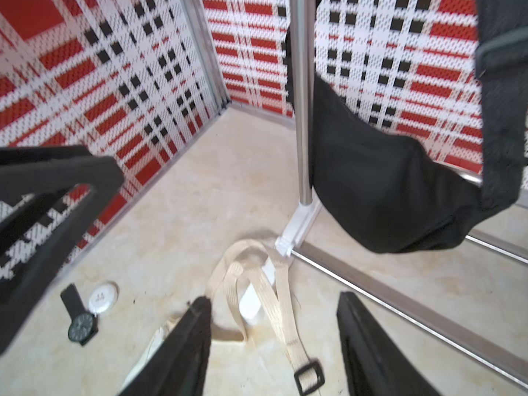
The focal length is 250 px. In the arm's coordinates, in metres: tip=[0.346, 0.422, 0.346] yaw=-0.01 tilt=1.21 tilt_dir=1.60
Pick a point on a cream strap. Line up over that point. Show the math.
Cream strap: at (281, 317)
Where the gripper would land: (299, 389)
Error right in the picture ~ -0.021 m
Error up in the picture ~ 0.080 m
Picture right, in the arm's axes = (cos(yaw), sin(yaw)) = (cos(-0.01), sin(-0.01)) = (1.000, -0.010)
Picture up, in the arm's axes = (-sin(yaw), cos(yaw)) = (0.010, 1.000)
Move = error right * picture right + error up * picture up = -0.021 * (1.000, -0.010) + 0.080 * (0.010, 1.000) = (-0.020, 0.080) m
New position = tip + move = (0.346, 0.422) + (-0.020, 0.080) = (0.326, 0.502) m
Distance to move = sqrt((-0.020)**2 + 0.080**2) = 0.082 m
Lined up before the move (within 0.02 m)? 0.082 >= 0.02, so no
